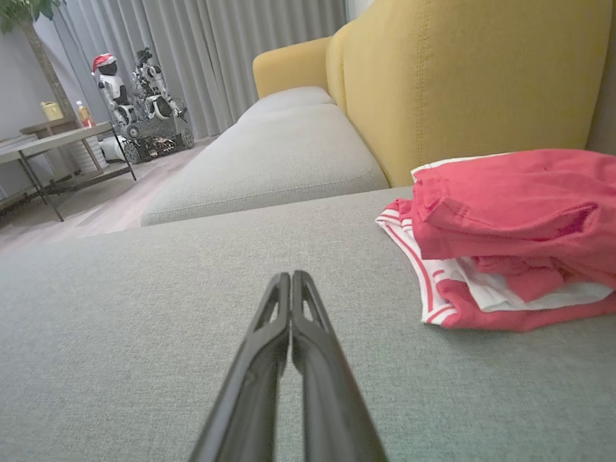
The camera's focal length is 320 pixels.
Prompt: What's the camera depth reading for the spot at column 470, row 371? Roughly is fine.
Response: 0.2 metres.

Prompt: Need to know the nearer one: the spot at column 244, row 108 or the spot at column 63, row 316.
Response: The spot at column 63, row 316.

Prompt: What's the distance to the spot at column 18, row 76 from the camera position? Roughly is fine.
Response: 2.6 metres.

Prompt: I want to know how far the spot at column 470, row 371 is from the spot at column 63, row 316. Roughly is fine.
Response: 0.4 metres.

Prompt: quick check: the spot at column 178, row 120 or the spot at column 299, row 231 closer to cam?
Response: The spot at column 299, row 231.

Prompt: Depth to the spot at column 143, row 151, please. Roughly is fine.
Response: 3.1 metres.

